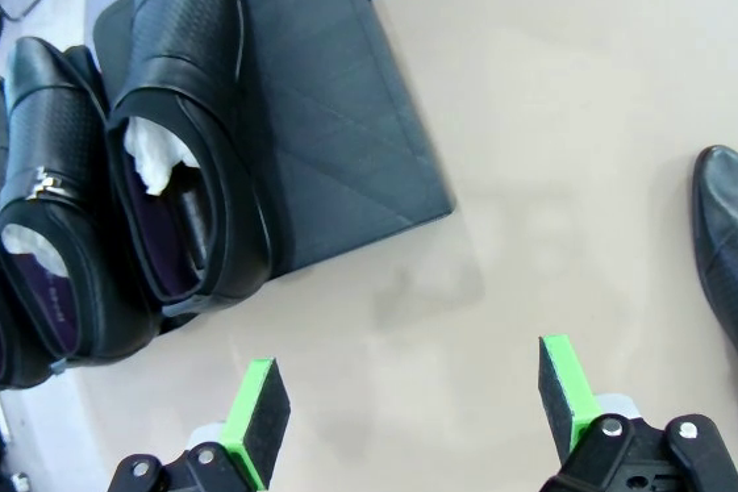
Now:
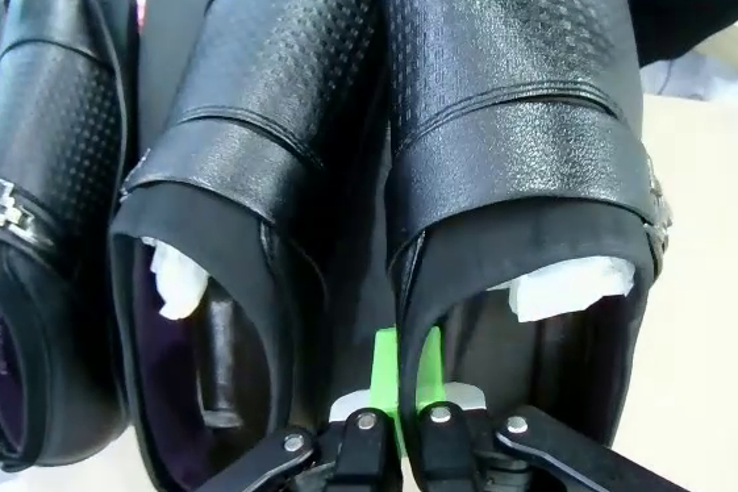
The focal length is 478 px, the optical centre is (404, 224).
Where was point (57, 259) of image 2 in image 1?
[82, 203]
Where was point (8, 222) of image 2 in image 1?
[45, 187]
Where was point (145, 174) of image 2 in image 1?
[117, 99]
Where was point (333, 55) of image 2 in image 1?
[202, 14]
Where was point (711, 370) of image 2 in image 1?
[593, 144]
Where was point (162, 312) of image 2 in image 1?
[150, 194]
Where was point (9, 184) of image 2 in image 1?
[41, 168]
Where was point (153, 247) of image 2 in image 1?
[135, 155]
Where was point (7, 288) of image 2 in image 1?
[52, 229]
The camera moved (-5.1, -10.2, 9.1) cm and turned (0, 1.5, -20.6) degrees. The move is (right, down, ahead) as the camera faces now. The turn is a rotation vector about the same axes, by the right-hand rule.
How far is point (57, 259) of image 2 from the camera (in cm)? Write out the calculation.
Match in image 1: (82, 203)
Lens distortion: too large to triangulate
Depth by eye ≈ 16.7 cm
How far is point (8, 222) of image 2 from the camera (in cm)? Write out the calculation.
Match in image 1: (45, 187)
Lens distortion: too large to triangulate
Depth by eye ≈ 14.8 cm
